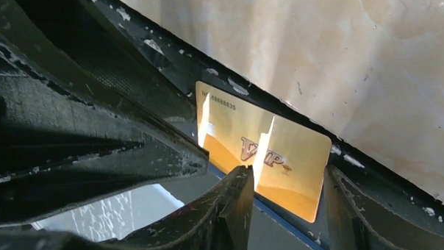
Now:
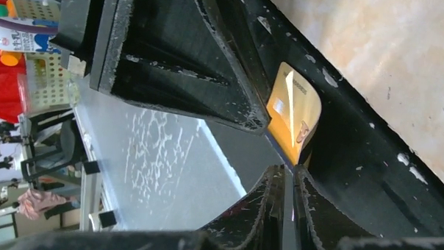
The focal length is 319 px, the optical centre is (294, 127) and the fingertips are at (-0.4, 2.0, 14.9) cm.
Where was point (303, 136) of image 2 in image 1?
[248, 152]
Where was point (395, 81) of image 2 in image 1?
[301, 75]
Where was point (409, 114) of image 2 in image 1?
[325, 104]
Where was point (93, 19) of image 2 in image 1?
out of view
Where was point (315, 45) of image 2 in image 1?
[212, 57]
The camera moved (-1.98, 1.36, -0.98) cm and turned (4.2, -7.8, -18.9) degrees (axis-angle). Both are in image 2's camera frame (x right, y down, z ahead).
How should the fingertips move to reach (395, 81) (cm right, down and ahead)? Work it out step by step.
Same point in image 1: (301, 75)
Lens distortion: small
Without the rotation = (301, 75) rotated by (-4.2, 7.8, 18.9) degrees = (357, 110)
Disparity in x = 357 - 395 = -38 px
Pixels from centre = 357 - 294 = 63 px
Depth = (focal length · move right - pixels from centre · move ahead) / disparity = (319 · (-1.98) - 63 · (-0.98)) / (-38) = (-631.62 - (-61.74)) / (-38) = -569.88 / (-38) = 15.0 cm
Right of the camera = (x - centre x) · depth / focal length = (395 - 294) · 15.0 / 319 = 4.7 cm
Down from the camera = (y - centre y) · depth / focal length = (81 - 127) · 15.0 / 319 = -2.2 cm
Offset = (right, down, depth) - fingertips = (4.7, -2.2, 15.0) - (-0.4, 2.0, 14.9) = (5.1, -4.2, 0.1) cm
Between the fingers? no
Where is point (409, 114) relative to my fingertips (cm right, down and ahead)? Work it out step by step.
Same point in image 1: (325, 104)
Lens distortion: small
Without the rotation = (325, 104) rotated by (-4.2, 7.8, 18.9) degrees = (371, 146)
Disparity in x = 371 - 409 = -38 px
Pixels from centre = 371 - 294 = 77 px
Depth = (focal length · move right - pixels from centre · move ahead) / disparity = (319 · (-1.98) - 77 · (-0.98)) / (-38) = (-631.62 - (-75.46)) / (-38) = -556.16 / (-38) = 14.6 cm
Right of the camera = (x - centre x) · depth / focal length = (409 - 294) · 14.6 / 319 = 5.3 cm
Down from the camera = (y - centre y) · depth / focal length = (114 - 127) · 14.6 / 319 = -0.6 cm
Offset = (right, down, depth) - fingertips = (5.3, -0.6, 14.6) - (-0.4, 2.0, 14.9) = (5.7, -2.6, -0.3) cm
Between the fingers? no
